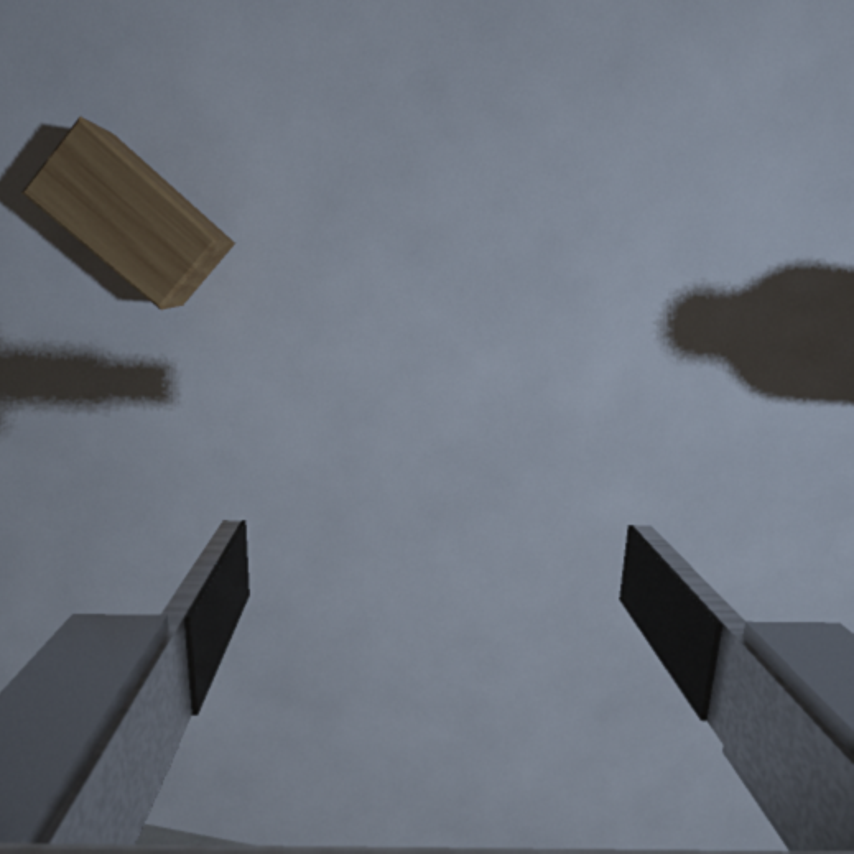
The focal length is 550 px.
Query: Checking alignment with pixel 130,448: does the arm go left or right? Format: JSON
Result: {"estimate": "left"}
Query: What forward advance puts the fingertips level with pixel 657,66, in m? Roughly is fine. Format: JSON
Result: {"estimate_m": 0.16}
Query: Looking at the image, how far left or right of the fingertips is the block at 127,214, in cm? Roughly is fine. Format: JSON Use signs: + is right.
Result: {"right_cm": -11}
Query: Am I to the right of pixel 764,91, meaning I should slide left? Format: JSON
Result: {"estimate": false}
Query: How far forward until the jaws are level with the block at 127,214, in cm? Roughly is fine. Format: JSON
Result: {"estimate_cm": 11}
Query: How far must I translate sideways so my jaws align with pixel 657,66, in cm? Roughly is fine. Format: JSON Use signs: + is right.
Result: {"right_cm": 10}
